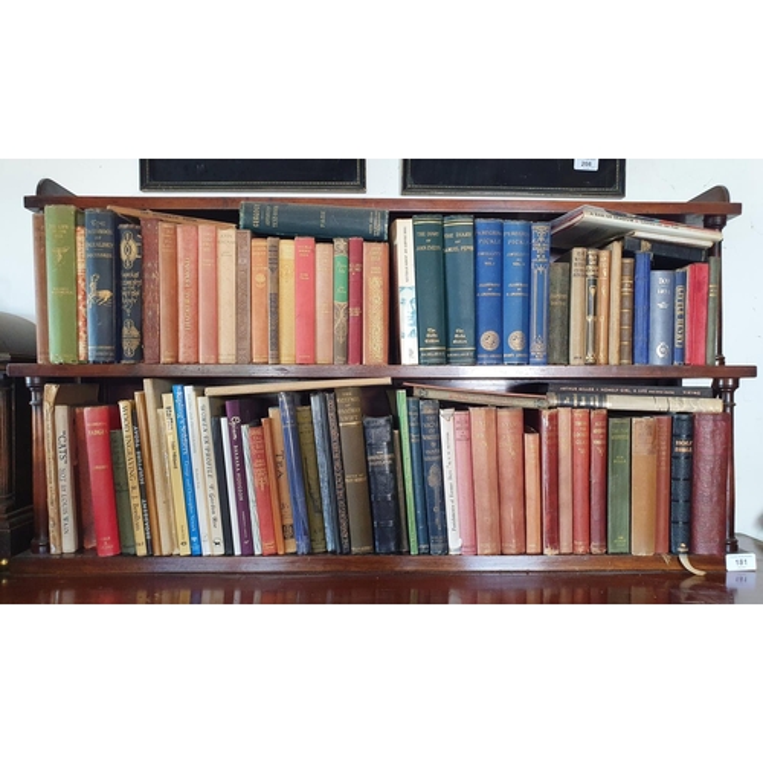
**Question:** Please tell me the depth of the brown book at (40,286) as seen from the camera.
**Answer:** 4.4 ft

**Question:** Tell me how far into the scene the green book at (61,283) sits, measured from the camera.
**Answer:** 4.4 ft

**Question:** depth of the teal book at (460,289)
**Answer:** 4.5 ft

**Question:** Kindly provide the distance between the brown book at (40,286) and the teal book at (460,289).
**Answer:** 1.9 ft

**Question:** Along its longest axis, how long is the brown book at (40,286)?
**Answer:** 0.7 ft

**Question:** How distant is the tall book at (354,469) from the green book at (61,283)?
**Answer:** 1.6 ft

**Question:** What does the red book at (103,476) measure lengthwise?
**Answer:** 0.7 ft

